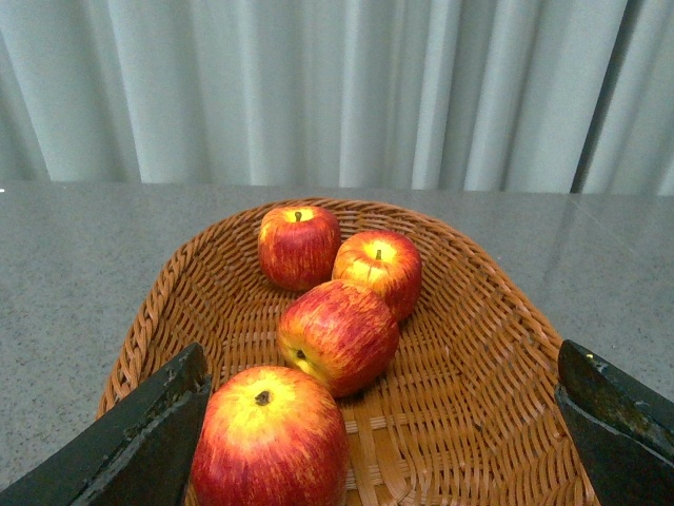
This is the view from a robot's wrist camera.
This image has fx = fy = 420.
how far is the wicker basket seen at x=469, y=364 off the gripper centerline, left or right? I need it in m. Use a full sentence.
Seen from the wrist camera, the wicker basket seen at x=469, y=364 is offset from the fingertips by 0.080 m to the right.
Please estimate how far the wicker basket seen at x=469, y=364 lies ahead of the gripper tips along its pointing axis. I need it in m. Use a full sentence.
The along-axis distance from the fingertips to the wicker basket seen at x=469, y=364 works out to 0.130 m.
